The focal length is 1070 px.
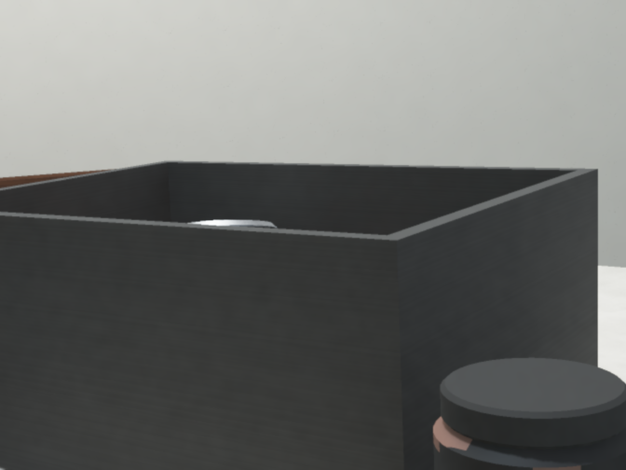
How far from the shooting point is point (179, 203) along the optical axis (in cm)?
96.0

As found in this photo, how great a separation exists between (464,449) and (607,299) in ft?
2.361

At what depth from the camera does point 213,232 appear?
22.53 inches

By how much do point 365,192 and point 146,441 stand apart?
12.16 inches

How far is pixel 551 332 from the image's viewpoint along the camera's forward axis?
698 millimetres

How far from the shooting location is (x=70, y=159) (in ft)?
9.059

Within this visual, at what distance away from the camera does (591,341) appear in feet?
2.525

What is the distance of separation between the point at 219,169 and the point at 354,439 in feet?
1.409

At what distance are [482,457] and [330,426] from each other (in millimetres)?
153

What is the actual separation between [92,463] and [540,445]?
34.1 cm

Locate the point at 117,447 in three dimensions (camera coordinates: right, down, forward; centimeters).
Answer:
(-11.8, 12.8, 64.0)

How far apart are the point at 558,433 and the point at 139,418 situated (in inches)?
11.77

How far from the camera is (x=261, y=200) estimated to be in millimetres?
910

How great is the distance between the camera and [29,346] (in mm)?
668

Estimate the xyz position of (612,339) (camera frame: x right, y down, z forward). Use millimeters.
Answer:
(264, 92, 948)

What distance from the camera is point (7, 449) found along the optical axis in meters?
0.696

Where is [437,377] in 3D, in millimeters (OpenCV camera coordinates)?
(65, 74, 558)

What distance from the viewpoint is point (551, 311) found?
0.695 metres
